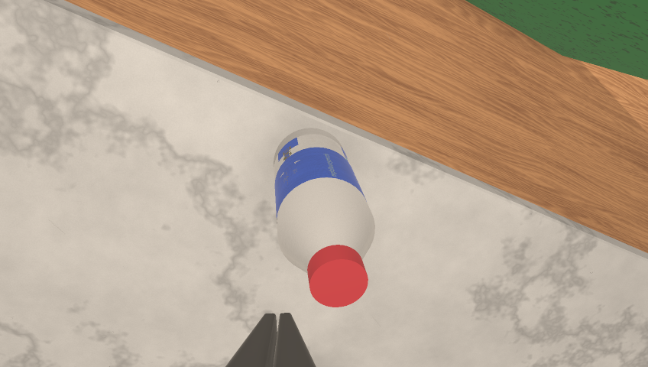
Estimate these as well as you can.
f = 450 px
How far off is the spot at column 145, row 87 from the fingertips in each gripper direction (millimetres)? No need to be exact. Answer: Left: 113 millimetres, up: 27 millimetres, forward: 243 millimetres.
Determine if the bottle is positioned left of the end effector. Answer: No.
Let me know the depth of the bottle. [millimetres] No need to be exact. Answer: ~247 millimetres.
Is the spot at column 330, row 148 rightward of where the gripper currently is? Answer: Yes.
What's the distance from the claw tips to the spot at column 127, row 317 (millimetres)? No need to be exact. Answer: ~356 millimetres.
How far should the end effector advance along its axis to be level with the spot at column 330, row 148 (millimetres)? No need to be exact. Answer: ~217 millimetres.
